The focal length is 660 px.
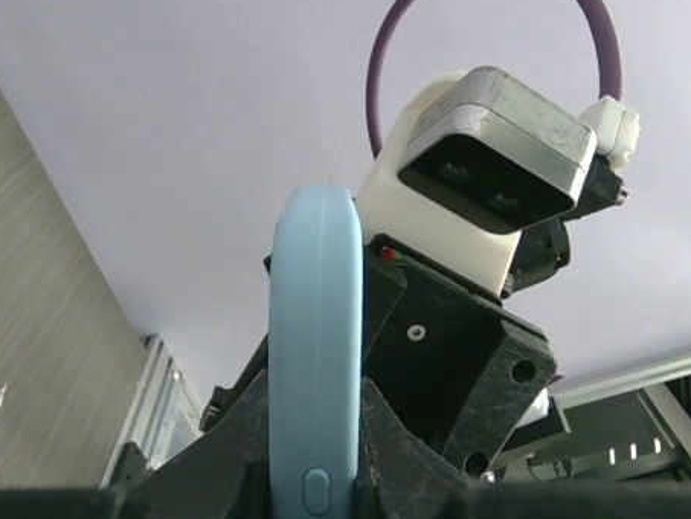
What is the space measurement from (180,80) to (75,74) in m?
0.12

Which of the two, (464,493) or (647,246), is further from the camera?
(647,246)

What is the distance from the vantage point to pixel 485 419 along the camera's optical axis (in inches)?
7.98

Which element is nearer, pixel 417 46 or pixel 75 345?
pixel 75 345

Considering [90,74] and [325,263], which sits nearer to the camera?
[325,263]

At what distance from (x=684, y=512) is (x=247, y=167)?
81.9 cm

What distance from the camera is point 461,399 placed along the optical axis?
20.3 centimetres

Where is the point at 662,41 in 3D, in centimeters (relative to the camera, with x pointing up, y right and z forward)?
(25.3, 37.0, 79.4)

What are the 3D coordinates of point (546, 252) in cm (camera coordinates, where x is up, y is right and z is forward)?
(0.3, 8.4, 28.1)

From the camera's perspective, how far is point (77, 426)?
0.67 m

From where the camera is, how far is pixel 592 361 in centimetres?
99.3

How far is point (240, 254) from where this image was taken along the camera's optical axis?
88.2cm

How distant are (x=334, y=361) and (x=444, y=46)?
2.452ft

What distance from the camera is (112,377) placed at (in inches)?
30.28

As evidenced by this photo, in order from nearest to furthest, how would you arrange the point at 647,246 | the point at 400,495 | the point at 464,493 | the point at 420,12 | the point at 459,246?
the point at 464,493 < the point at 400,495 < the point at 459,246 < the point at 420,12 < the point at 647,246

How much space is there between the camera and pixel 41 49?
751mm

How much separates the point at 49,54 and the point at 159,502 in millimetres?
797

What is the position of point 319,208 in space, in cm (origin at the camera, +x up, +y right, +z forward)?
(0.7, -0.4, 9.8)

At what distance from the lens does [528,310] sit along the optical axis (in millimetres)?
943

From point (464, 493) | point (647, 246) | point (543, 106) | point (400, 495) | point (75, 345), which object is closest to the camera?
point (464, 493)

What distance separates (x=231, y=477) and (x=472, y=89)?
0.13 metres

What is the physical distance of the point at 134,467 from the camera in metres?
0.73

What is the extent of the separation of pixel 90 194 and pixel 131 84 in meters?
0.15
